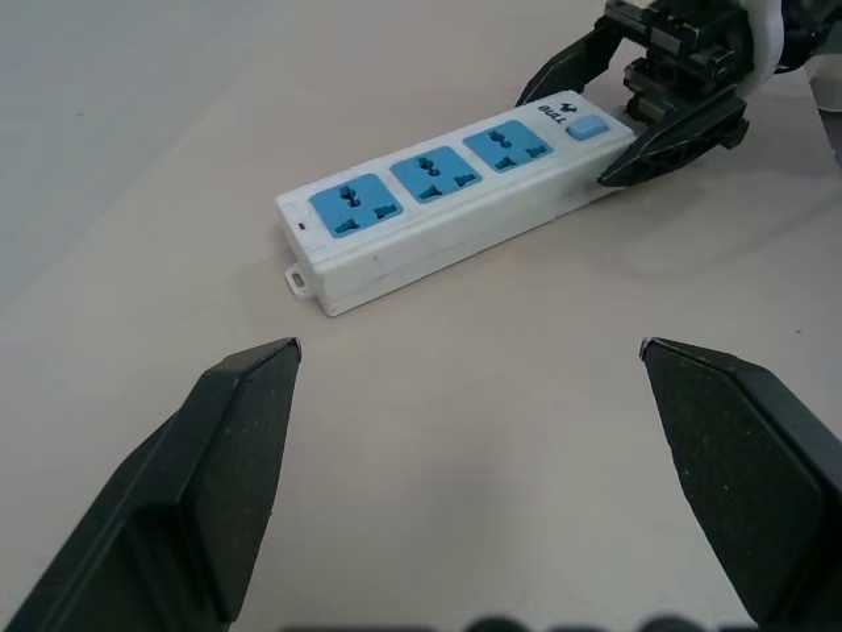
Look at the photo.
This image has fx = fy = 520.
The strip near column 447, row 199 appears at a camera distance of 0.229 m.
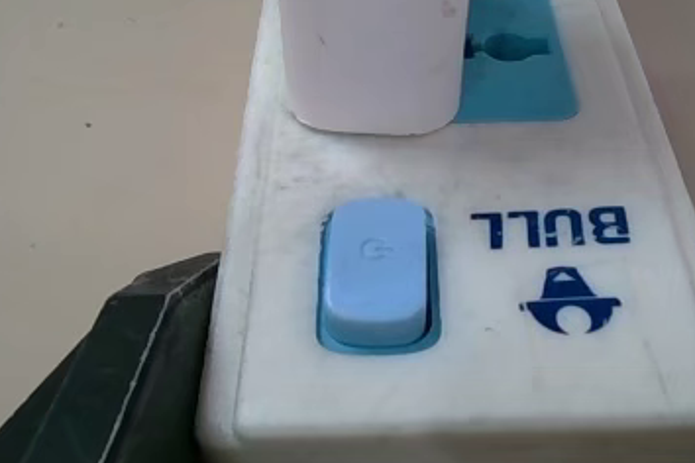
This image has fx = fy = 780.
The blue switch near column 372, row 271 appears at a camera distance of 0.080 m.
